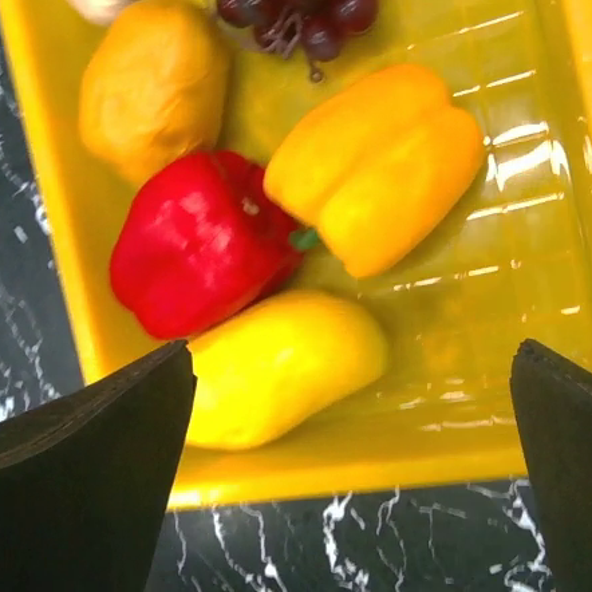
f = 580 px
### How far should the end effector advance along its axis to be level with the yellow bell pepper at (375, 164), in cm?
The yellow bell pepper at (375, 164) is 9.0 centimetres ahead.

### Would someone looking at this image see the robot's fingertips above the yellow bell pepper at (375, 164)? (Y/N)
N.

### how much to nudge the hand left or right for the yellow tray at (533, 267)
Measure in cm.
8.4 centimetres right to line up with the yellow tray at (533, 267).

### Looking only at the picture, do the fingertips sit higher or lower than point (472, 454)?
In the picture, the fingertips appear higher than point (472, 454).

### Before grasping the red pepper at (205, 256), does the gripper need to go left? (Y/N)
Y

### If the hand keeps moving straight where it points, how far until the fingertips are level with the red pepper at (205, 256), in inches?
3.3 inches along the approach axis.

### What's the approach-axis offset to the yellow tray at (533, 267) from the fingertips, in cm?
It's 9.4 centimetres.

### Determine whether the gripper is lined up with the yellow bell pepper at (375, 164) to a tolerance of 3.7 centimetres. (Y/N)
Y

